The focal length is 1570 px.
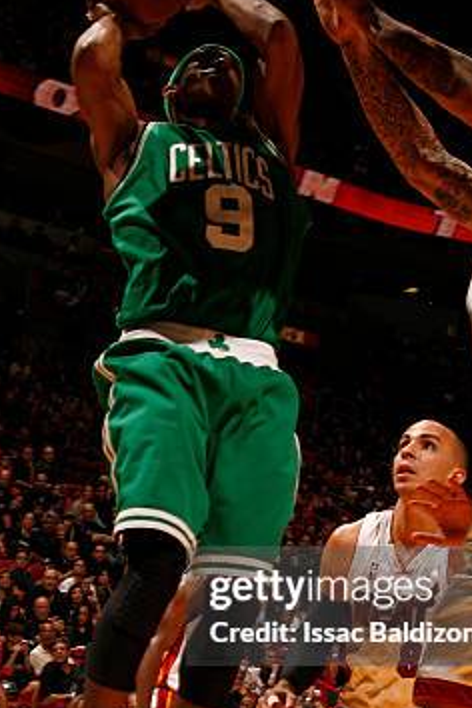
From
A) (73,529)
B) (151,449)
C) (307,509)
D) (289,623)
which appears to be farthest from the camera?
(307,509)

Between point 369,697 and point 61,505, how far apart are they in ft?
35.0

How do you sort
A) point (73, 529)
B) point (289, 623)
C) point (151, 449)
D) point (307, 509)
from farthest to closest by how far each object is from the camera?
point (307, 509) → point (73, 529) → point (289, 623) → point (151, 449)

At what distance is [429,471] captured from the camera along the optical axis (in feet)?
16.3

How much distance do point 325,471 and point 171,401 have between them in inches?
664

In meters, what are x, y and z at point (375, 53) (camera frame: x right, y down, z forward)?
(0.38, -0.83, 4.36)

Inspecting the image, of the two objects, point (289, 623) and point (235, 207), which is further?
point (289, 623)

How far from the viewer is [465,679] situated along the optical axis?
3.41 meters

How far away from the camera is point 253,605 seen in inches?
172

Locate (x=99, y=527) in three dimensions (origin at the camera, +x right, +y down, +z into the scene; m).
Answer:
(-1.31, 1.65, 14.99)

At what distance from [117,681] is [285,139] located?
1.72m

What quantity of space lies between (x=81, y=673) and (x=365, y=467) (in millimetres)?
11083

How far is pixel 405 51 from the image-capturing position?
12.3ft

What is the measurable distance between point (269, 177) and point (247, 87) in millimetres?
551

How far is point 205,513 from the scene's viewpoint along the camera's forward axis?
398cm

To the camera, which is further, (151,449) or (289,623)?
(289,623)

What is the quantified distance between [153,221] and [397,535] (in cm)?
157

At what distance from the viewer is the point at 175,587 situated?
12.7 ft

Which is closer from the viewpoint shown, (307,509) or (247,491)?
(247,491)

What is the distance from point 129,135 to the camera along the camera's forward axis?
430 cm

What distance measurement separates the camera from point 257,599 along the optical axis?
4.35 metres

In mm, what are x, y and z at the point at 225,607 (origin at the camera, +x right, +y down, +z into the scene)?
(-30, 681, 4218)

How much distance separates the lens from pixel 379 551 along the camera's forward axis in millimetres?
5221
